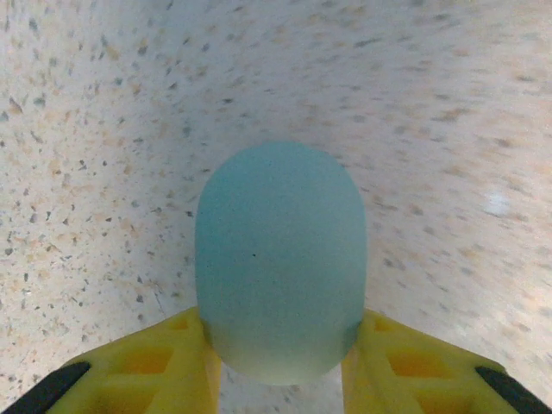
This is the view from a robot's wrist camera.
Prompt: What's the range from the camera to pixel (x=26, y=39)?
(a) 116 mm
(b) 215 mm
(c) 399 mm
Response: (a) 116 mm

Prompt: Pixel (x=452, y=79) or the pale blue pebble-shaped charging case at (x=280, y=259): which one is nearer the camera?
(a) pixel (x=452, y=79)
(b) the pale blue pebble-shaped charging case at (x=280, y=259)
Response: (b) the pale blue pebble-shaped charging case at (x=280, y=259)

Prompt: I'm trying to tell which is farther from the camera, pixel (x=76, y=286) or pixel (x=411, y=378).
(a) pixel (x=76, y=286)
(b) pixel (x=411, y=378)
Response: (a) pixel (x=76, y=286)

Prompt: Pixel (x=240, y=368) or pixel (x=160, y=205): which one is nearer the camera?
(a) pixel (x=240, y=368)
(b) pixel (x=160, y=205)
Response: (a) pixel (x=240, y=368)

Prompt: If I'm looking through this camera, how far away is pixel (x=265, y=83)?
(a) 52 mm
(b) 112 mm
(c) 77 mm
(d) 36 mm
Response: (b) 112 mm

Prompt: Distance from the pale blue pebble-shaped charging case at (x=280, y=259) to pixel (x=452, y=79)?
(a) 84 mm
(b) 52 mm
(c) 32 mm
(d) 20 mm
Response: (a) 84 mm

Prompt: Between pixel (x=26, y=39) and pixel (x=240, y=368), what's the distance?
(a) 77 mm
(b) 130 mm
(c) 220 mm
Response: (b) 130 mm

